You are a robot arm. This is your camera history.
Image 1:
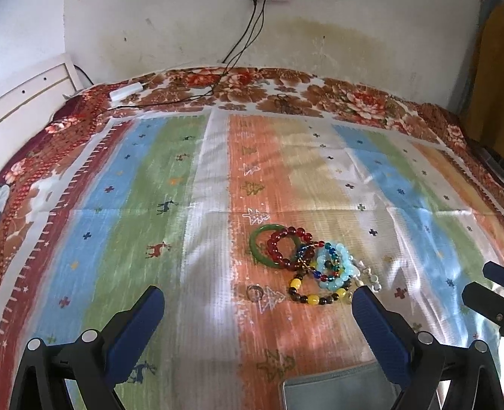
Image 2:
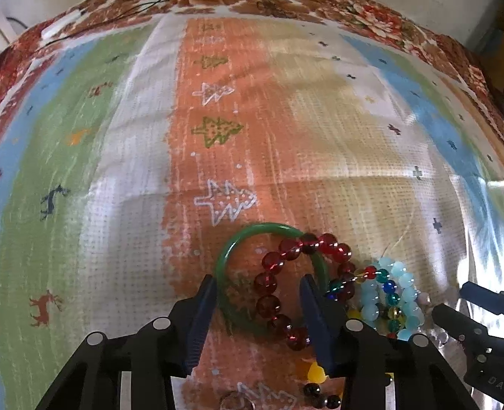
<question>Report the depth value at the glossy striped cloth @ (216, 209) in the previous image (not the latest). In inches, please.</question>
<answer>14.4 inches, roughly.</answer>
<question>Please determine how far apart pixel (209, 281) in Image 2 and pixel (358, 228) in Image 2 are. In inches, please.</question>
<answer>About 4.5 inches, straight-line.</answer>
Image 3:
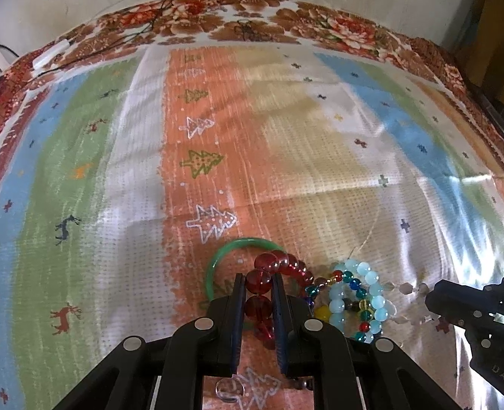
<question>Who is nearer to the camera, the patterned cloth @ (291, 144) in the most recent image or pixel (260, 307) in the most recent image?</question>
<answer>It's pixel (260, 307) in the most recent image.</answer>
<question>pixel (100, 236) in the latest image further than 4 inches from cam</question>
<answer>yes</answer>
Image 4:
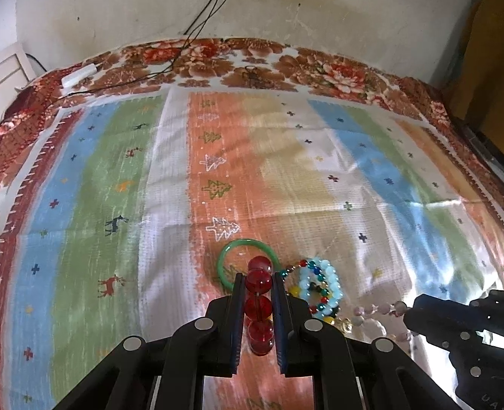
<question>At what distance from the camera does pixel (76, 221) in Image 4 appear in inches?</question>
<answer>Looks like 10.3 inches.</answer>
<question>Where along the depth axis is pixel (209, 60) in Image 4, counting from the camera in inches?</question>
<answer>It's 26.7 inches away.</answer>
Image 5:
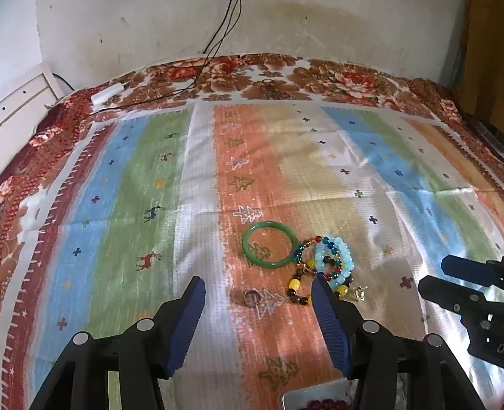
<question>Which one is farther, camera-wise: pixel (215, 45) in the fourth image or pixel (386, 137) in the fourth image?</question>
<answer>Pixel (215, 45) in the fourth image, by depth.</answer>
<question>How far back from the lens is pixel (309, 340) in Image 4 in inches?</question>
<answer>Close to 2.7 inches.</answer>
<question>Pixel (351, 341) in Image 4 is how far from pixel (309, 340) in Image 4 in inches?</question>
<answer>About 0.6 inches apart.</answer>
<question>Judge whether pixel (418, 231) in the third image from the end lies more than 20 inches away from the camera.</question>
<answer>no</answer>
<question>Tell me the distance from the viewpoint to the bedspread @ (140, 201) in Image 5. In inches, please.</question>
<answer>Roughly 13.8 inches from the viewpoint.</answer>
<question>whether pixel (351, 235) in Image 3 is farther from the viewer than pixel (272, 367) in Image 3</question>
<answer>yes</answer>
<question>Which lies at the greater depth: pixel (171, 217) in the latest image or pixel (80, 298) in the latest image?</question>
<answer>Pixel (171, 217) in the latest image sits farther back.</answer>
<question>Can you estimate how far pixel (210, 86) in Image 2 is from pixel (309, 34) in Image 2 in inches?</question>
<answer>Straight line: 11.0 inches.</answer>
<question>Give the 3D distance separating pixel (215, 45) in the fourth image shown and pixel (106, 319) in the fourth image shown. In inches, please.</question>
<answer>35.3 inches</answer>
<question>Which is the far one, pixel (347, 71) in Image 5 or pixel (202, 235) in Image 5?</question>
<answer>That would be pixel (347, 71) in Image 5.</answer>
